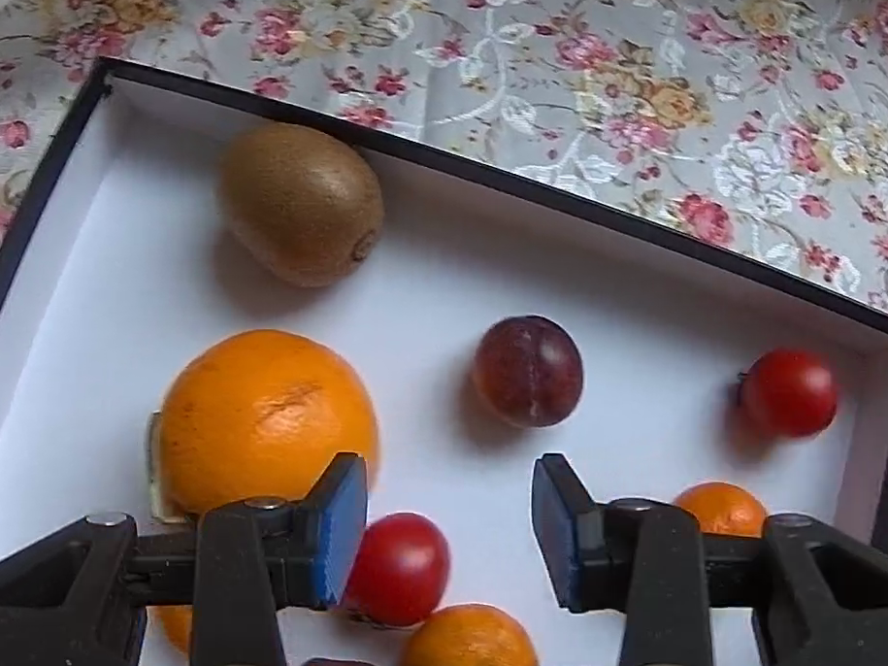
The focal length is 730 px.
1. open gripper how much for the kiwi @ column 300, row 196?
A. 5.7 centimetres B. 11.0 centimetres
A.
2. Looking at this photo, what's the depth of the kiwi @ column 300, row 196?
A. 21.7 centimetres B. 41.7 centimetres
A.
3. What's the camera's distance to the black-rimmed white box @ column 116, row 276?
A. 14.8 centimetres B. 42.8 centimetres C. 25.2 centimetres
C.
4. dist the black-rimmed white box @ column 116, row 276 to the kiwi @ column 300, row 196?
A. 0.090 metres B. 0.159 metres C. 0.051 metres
A.
